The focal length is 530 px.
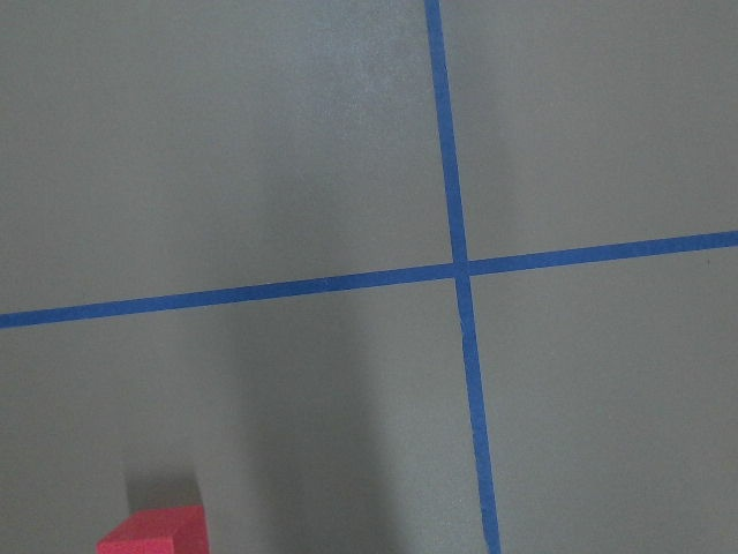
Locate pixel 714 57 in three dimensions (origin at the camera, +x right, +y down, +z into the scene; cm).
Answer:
(23.1, -14.6, 35.5)

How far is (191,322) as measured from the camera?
1.240ft

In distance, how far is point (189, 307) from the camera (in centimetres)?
37.8

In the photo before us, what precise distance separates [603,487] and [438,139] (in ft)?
0.858

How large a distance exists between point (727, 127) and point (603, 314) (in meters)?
0.149

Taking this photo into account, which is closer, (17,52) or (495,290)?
(495,290)

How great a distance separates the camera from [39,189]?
387 millimetres

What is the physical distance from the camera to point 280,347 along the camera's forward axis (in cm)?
37.4

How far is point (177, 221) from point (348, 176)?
12.7cm

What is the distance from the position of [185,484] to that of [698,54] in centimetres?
46.0

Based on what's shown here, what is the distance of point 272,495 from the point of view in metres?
0.372

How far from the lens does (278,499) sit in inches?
14.64

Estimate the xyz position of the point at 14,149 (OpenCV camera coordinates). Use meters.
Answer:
(-0.260, -0.092, 0.388)

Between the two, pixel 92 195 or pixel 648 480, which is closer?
pixel 648 480

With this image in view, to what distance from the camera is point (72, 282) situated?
0.384 metres

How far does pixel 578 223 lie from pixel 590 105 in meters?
0.080

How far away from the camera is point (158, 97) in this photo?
38.1cm

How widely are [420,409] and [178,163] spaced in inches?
9.58

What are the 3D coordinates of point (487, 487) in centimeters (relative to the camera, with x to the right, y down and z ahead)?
(8.0, 14.5, 36.2)

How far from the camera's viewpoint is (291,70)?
37.5cm

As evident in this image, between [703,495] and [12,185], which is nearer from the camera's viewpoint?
[703,495]
